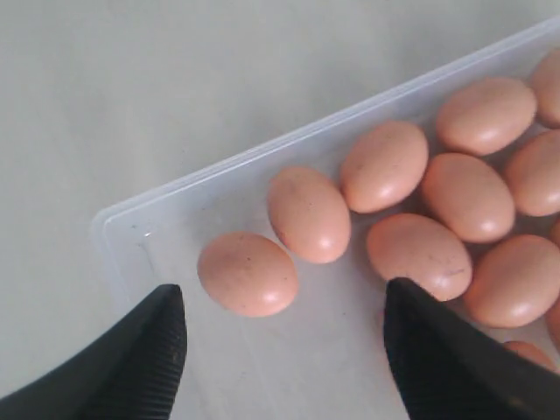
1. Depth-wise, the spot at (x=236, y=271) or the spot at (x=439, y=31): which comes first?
spot at (x=236, y=271)
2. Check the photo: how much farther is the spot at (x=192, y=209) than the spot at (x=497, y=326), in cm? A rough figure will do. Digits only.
4
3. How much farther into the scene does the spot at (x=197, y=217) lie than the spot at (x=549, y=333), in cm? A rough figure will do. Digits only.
5
